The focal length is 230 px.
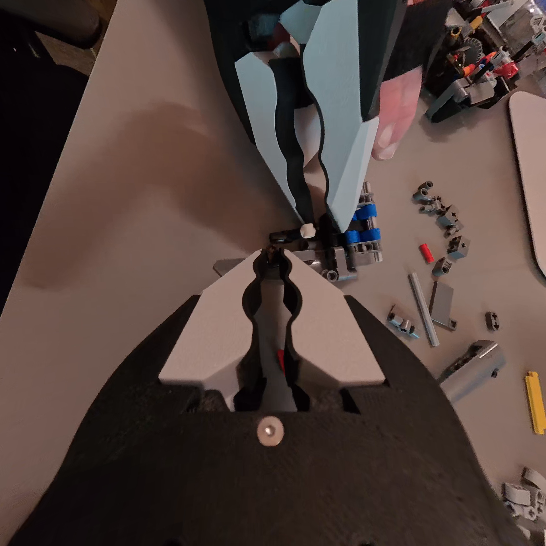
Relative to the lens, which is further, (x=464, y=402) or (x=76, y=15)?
(x=76, y=15)

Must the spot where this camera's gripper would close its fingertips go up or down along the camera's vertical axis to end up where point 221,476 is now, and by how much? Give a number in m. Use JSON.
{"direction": "down", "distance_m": 0.053}

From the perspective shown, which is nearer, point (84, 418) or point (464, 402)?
point (84, 418)

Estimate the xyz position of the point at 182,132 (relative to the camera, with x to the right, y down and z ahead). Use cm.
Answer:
(-6.5, -10.1, 16.6)

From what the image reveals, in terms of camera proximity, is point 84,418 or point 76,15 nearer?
point 84,418

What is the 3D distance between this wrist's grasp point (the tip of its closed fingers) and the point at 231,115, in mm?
115

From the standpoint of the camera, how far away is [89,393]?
12.2 centimetres

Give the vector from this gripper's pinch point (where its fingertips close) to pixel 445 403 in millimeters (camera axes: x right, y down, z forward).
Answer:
(44, 48, -94)

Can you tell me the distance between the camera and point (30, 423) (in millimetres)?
114

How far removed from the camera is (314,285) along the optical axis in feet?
0.329

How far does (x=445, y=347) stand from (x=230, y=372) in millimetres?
180

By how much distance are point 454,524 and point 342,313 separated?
0.055 meters

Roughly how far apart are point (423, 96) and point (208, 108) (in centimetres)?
21.2

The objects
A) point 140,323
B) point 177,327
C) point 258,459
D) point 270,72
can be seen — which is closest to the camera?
point 258,459

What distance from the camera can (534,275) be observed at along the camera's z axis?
0.681 ft

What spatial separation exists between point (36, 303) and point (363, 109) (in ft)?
0.623

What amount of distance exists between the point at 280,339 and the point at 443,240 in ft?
0.536

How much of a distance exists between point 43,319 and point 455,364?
0.875ft

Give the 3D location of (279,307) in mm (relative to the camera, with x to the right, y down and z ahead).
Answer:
(5, 23, 154)

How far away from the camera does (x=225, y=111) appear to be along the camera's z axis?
17.7 cm

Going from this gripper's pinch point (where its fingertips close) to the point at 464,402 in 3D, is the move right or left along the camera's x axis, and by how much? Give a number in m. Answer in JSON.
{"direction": "right", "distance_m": 0.138}

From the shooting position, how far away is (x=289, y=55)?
0.403 ft

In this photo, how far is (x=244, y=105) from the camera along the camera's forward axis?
13.1 centimetres

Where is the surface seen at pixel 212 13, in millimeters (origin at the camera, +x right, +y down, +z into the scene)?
(-30, -128, 112)

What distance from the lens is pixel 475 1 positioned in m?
0.215

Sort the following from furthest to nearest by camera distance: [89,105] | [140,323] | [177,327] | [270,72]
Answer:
[89,105], [140,323], [270,72], [177,327]

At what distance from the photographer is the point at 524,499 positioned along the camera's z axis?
0.151 m
